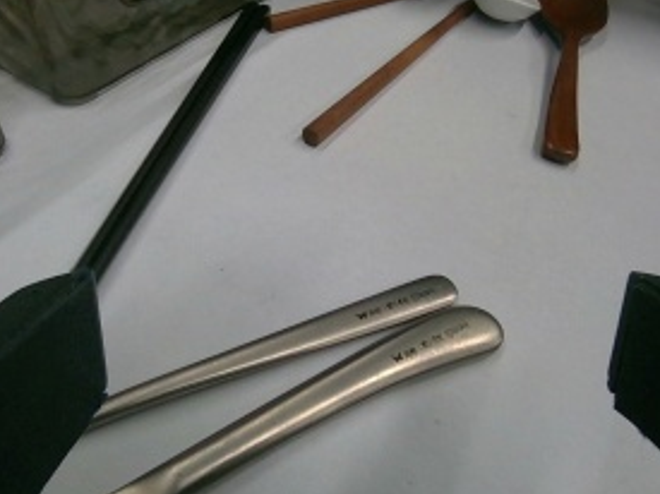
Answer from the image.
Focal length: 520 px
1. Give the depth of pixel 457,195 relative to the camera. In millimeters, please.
That's 213 millimeters.
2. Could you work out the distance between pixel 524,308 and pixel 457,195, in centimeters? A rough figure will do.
~6 centimeters
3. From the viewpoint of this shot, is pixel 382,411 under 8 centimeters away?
no
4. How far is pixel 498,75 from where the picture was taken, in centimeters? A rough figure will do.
28 centimeters from the camera.
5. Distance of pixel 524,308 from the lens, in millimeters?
It's about 180 millimeters away.
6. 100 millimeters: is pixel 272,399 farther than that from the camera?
yes
